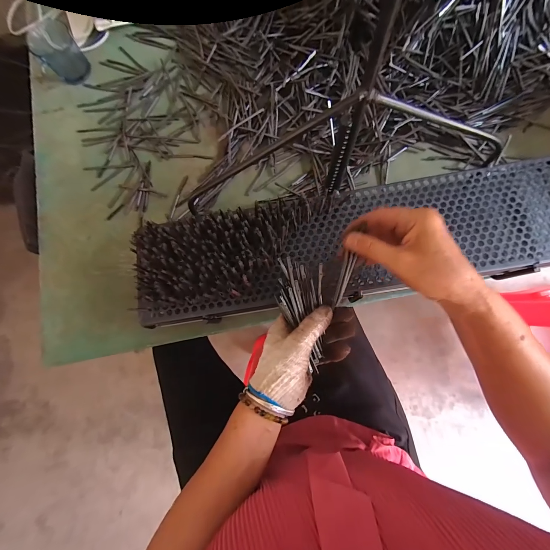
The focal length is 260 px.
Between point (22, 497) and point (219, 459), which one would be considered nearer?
point (219, 459)

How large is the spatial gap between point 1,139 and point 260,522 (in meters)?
1.372

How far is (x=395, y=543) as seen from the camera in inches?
7.43

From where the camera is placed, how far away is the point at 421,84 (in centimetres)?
45.4

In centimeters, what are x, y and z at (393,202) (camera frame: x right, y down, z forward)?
(20.2, -12.3, 45.1)

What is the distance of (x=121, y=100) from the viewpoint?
0.512 m

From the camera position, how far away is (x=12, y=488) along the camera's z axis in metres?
1.009

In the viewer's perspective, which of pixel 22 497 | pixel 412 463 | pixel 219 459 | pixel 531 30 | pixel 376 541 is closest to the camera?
pixel 376 541

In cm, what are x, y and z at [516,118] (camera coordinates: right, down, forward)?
(40.4, -26.1, 44.3)

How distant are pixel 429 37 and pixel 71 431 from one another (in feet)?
5.274

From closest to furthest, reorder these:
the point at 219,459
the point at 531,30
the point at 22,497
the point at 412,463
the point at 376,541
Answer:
the point at 376,541 → the point at 219,459 → the point at 412,463 → the point at 531,30 → the point at 22,497

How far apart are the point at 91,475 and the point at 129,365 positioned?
1.420ft

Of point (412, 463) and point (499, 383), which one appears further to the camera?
point (412, 463)

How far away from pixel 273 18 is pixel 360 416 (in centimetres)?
71.5

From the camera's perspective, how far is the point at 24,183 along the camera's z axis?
1.584 ft

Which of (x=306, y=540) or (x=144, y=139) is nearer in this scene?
(x=306, y=540)

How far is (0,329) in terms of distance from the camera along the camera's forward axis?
3.597ft

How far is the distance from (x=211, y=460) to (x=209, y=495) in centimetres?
2.9

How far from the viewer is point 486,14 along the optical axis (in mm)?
399

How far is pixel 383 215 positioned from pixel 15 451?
151.5cm

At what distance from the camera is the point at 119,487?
98.3 centimetres

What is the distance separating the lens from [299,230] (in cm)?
36.6

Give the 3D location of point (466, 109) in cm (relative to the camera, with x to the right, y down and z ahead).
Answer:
(32.1, -27.7, 44.2)
